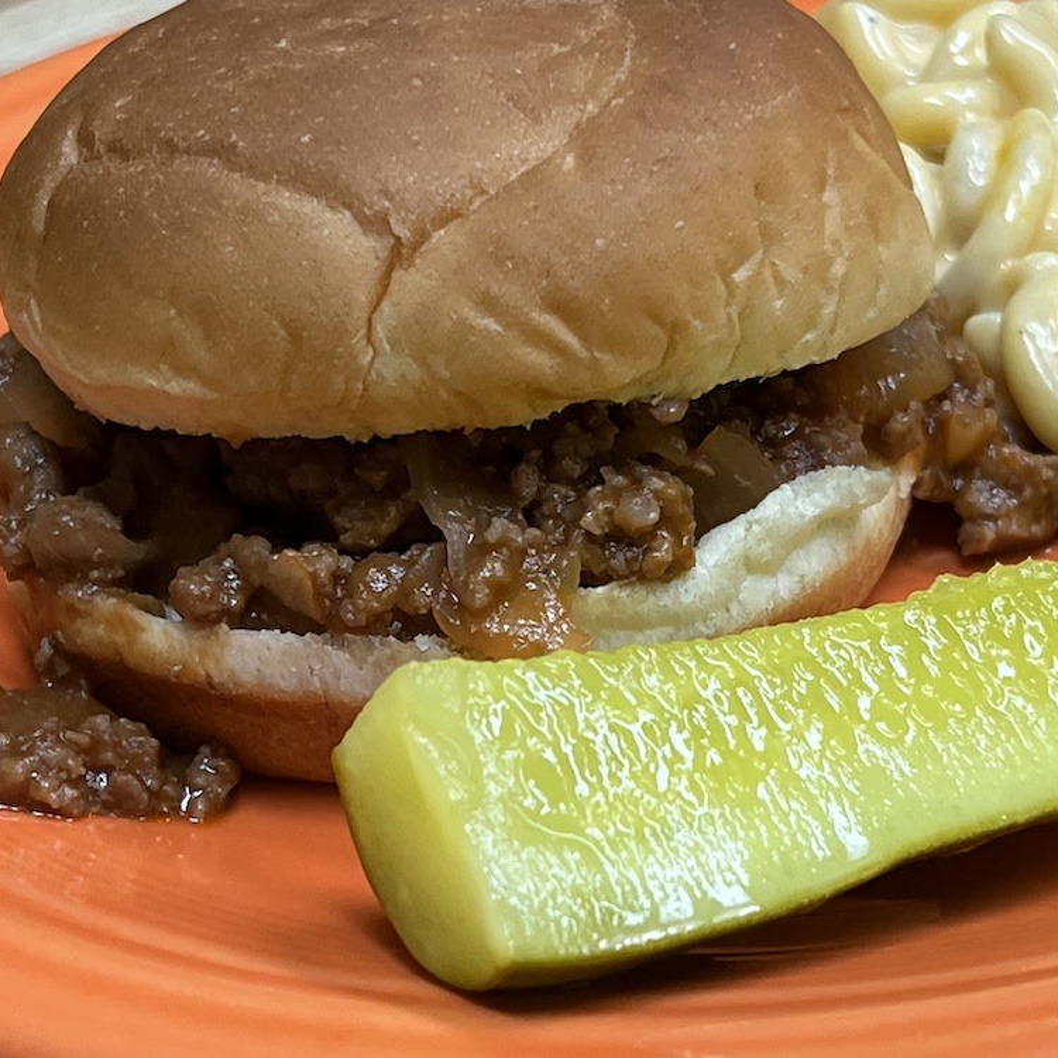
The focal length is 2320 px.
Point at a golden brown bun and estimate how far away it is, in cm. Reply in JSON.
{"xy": [339, 672], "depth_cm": 25.2}
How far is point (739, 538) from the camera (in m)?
0.262
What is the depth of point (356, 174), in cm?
24.0
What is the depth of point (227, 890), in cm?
24.6
